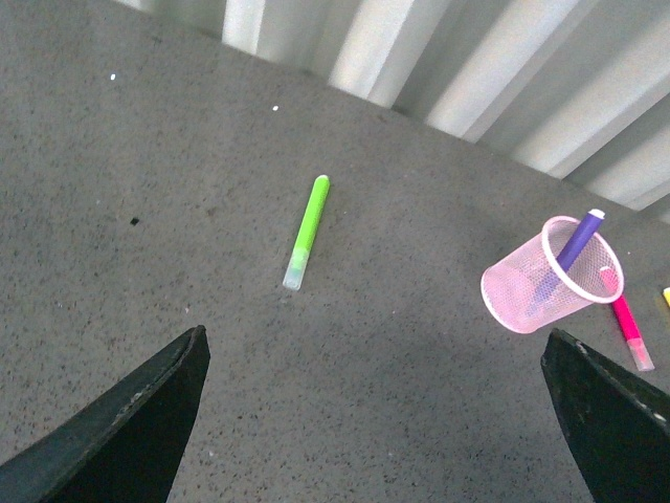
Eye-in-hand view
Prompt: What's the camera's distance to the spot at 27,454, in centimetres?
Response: I'd estimate 6.1 centimetres.

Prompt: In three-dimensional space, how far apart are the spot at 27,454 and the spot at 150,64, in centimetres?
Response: It's about 47.7 centimetres.

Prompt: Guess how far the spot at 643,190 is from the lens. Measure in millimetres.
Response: Its depth is about 628 millimetres.

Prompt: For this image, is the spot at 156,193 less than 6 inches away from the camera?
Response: nope

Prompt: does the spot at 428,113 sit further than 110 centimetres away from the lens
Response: nope

